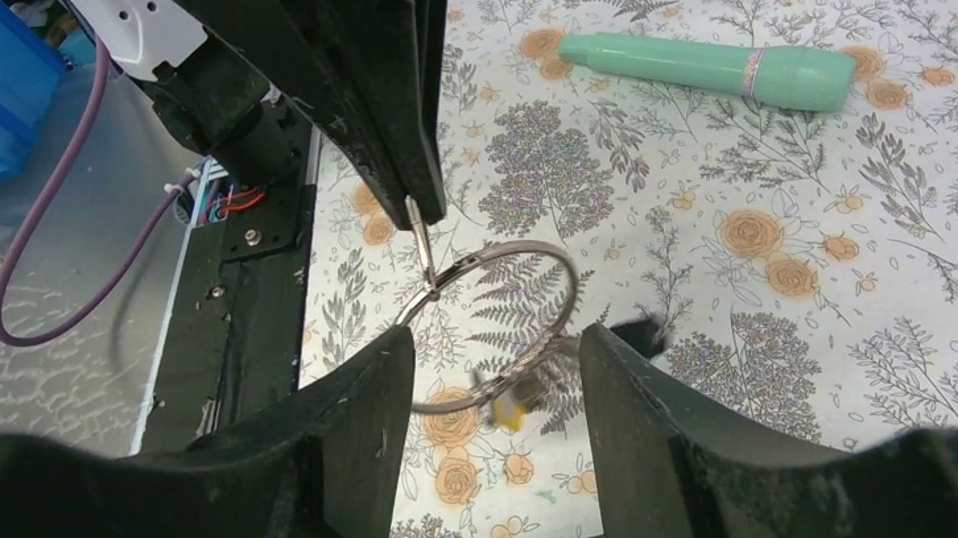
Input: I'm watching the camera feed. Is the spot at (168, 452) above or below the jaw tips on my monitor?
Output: below
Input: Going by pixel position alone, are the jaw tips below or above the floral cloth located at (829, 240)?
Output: below
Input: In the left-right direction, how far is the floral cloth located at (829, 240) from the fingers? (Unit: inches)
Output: right by 8.6 inches
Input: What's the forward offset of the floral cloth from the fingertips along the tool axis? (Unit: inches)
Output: around 6.7 inches
